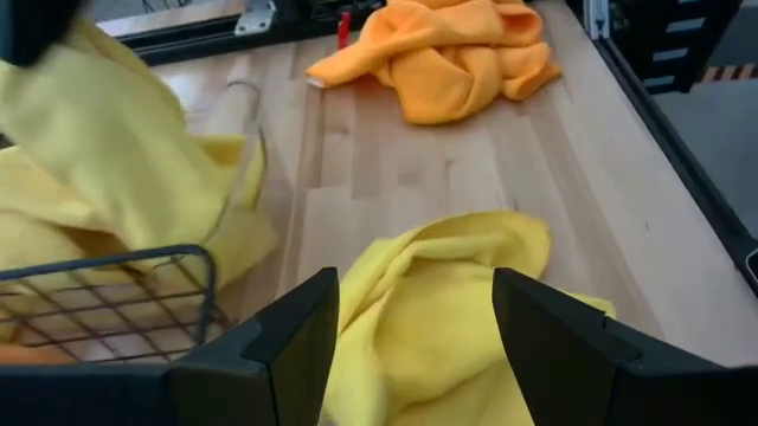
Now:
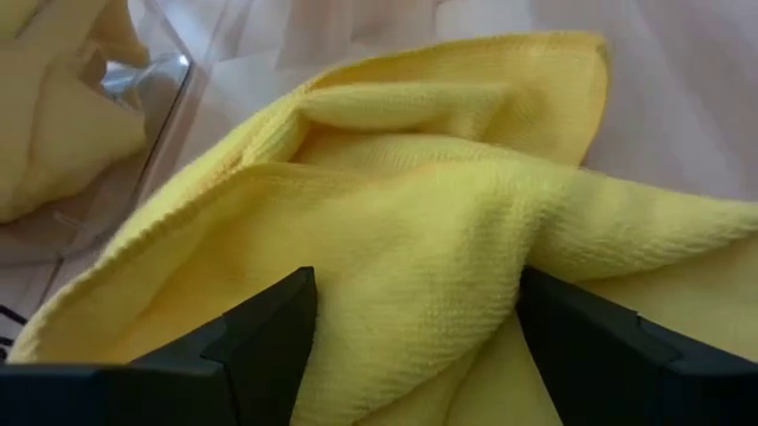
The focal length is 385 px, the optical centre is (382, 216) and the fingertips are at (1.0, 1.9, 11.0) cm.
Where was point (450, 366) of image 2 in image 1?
[490, 366]
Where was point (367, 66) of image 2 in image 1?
[439, 224]
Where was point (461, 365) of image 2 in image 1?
[495, 366]
